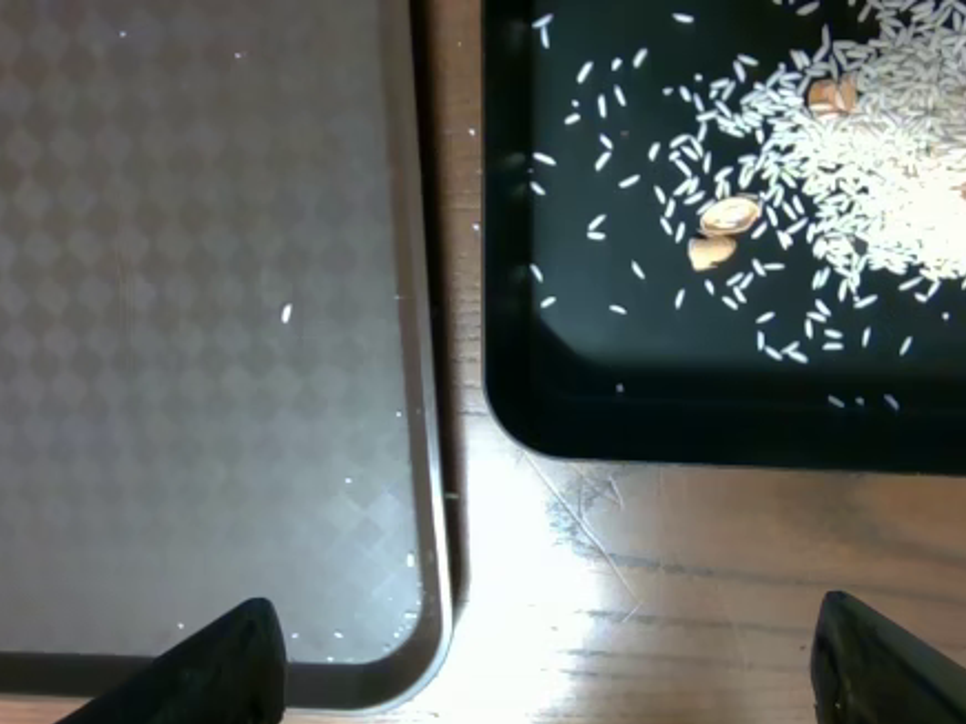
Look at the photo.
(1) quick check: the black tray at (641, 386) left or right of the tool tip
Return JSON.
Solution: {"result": "right"}
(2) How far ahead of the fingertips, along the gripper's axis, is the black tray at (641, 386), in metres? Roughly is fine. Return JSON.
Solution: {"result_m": 0.16}
